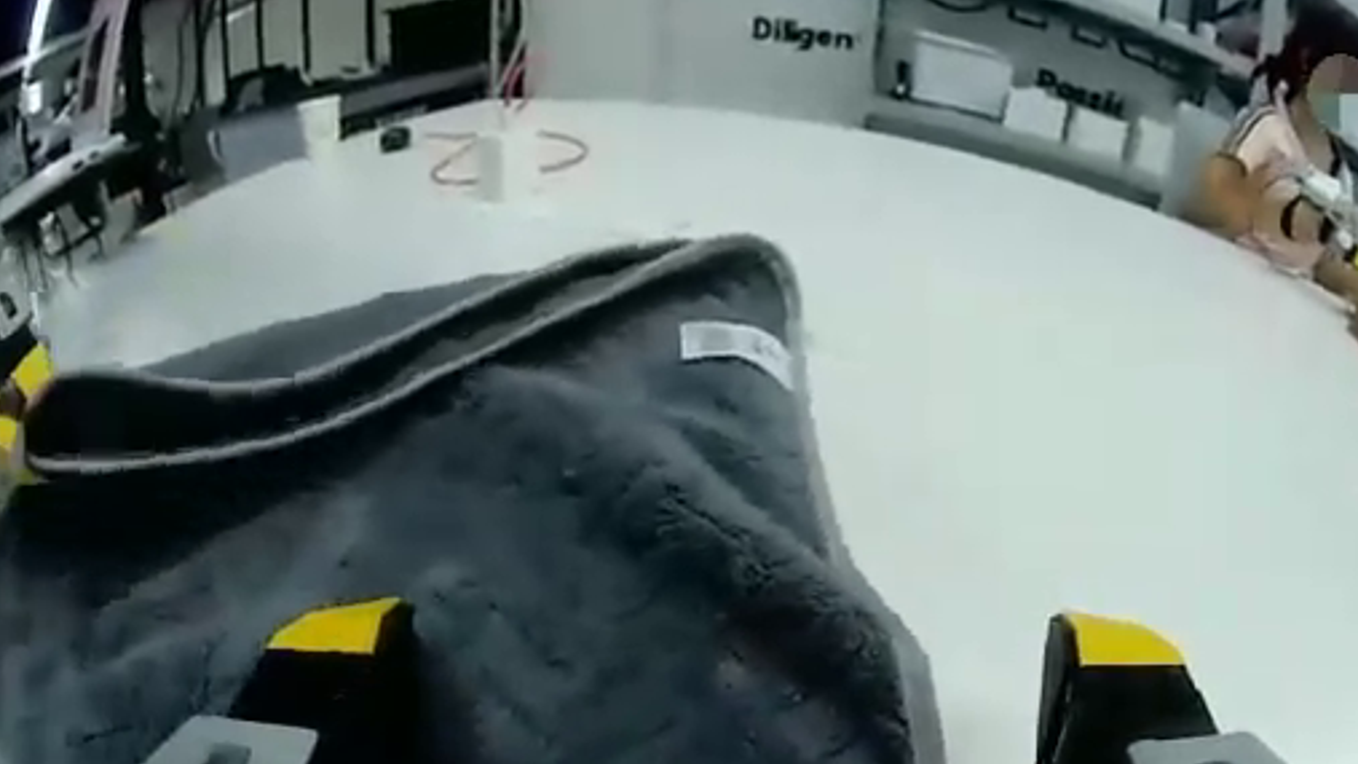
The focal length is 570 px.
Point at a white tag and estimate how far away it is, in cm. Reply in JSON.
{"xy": [753, 347], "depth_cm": 24.1}
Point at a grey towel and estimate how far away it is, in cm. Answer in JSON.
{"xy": [689, 743], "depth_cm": 11.0}
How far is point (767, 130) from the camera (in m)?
0.782
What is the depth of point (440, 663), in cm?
11.7
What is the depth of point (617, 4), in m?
2.226
